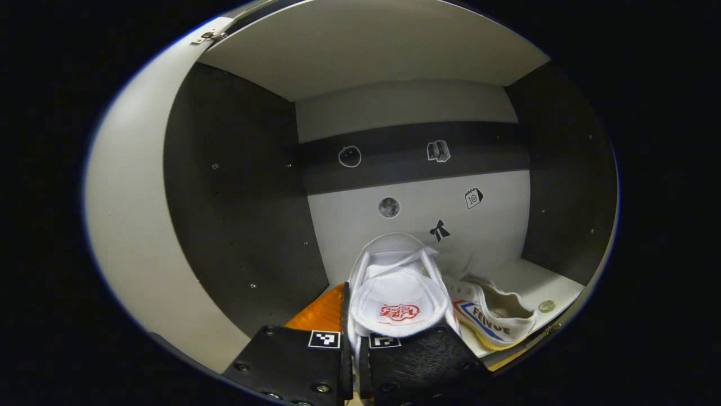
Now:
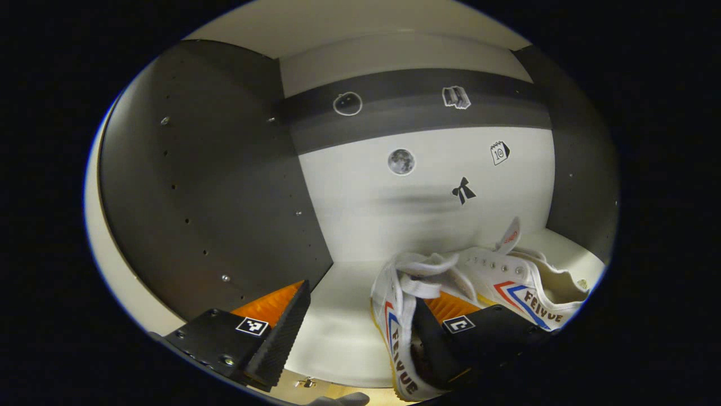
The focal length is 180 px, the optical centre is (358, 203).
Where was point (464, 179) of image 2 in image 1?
[440, 221]
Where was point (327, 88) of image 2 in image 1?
[334, 140]
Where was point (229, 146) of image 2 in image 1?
[259, 189]
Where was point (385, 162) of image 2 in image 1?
[376, 207]
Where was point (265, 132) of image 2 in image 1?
[283, 177]
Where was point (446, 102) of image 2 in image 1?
[429, 157]
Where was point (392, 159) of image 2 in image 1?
[382, 205]
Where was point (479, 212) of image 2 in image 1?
[452, 248]
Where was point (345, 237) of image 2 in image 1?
[340, 264]
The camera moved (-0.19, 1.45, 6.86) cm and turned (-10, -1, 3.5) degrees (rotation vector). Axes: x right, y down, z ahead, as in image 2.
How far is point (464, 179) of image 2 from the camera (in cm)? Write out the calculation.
Match in image 1: (440, 221)
Lens distortion: too large to triangulate
Depth ~ 23.2 cm
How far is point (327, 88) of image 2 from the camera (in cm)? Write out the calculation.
Match in image 1: (334, 140)
Lens distortion: too large to triangulate
Depth ~ 20.7 cm
